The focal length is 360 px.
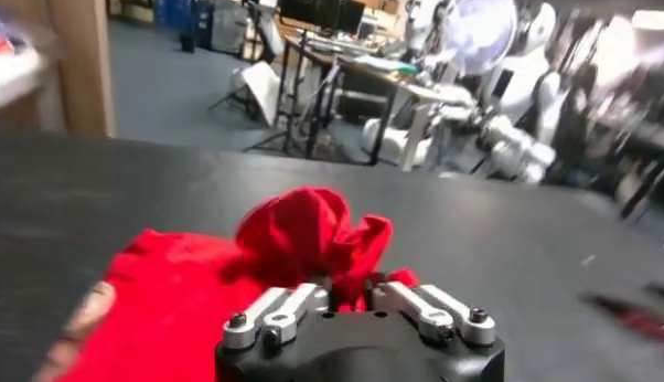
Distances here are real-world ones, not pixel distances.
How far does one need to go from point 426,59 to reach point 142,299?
2.60m

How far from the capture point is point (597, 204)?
756 mm

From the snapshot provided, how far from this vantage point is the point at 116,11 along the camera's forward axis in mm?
6341

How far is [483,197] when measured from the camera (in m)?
0.64

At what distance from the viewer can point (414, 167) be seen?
305.6cm

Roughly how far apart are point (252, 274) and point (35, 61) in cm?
81.7

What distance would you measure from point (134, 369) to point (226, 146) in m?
2.49

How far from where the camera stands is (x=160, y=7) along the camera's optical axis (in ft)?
21.03

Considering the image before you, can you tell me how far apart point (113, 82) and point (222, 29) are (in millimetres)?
2698

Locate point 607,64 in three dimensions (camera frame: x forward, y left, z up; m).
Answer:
(2.368, -1.818, 0.832)

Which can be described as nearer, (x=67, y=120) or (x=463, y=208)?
(x=463, y=208)

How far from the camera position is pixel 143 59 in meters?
4.23

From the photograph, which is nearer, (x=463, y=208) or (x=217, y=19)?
(x=463, y=208)

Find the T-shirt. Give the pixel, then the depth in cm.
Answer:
(304, 226), 28.1 cm

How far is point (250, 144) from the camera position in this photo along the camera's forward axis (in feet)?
8.89

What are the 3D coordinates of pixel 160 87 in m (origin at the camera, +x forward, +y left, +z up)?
(3.434, 1.629, 0.978)

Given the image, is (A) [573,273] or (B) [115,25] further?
(B) [115,25]

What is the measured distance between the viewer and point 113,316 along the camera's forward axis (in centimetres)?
25.3
